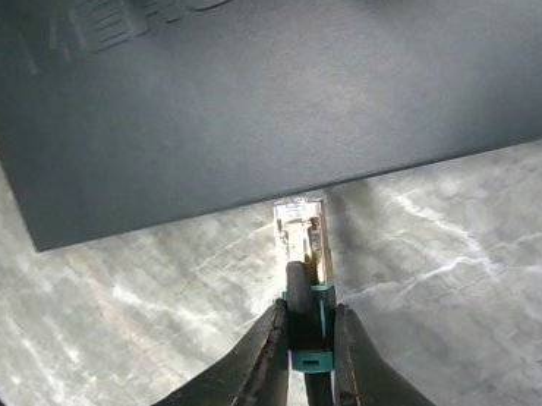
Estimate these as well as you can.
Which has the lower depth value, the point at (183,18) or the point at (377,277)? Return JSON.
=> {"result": "point at (183,18)"}
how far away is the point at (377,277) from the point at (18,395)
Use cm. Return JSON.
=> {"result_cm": 16.6}
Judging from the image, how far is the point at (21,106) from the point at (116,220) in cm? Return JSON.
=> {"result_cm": 4.0}
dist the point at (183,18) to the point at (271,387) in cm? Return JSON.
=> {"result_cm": 8.1}
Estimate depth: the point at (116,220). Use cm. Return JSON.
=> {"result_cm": 15.8}
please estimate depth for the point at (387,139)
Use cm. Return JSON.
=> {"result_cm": 12.0}
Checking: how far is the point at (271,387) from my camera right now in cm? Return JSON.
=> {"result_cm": 10.2}
